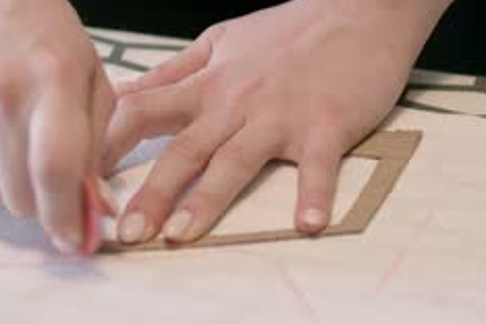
1. I want to know how far the wooden frame piece seen at (x=349, y=223) is from the camera. (in mm)
959
2. Depth to the surface at (x=127, y=7), please. (in mm)
1247
3. camera to the surface at (x=428, y=102) distance pls
(in mm)
1065
4. How far is the surface at (x=347, y=320) from me, looking through this camera? (in mm)
892
